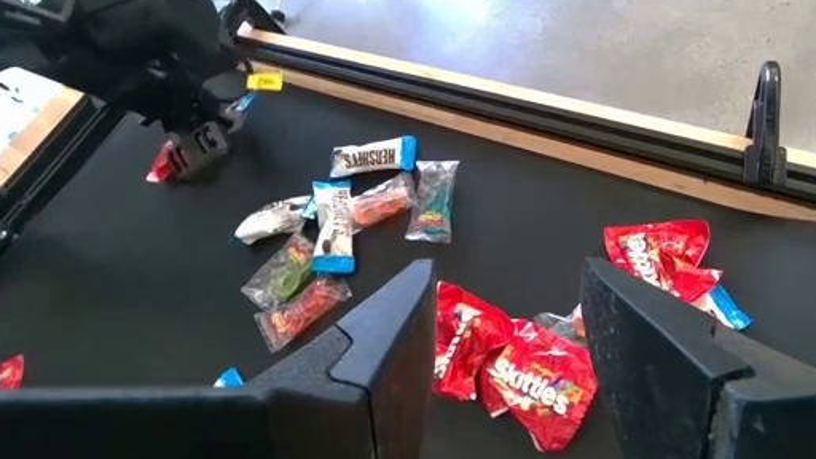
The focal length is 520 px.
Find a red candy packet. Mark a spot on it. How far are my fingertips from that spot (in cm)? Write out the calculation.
Where the fingertips would meet: at (517, 278), depth: about 10.9 cm
Red candy packet: at (474, 324), depth: about 35.4 cm
Ahead = object depth - fingertip depth = 35.4 - 10.9 = 24.5 cm
Right of the fingertips: about -0.6 cm
Down from the fingertips: about 7.3 cm
Total distance = sqrt(ahead^2 + right^2 + down^2) = sqrt(24.5^2 + (-0.6)^2 + 7.3^2) = 25.6 cm
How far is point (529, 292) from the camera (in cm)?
37.5
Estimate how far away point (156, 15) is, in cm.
37.3
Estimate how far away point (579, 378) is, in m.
0.32
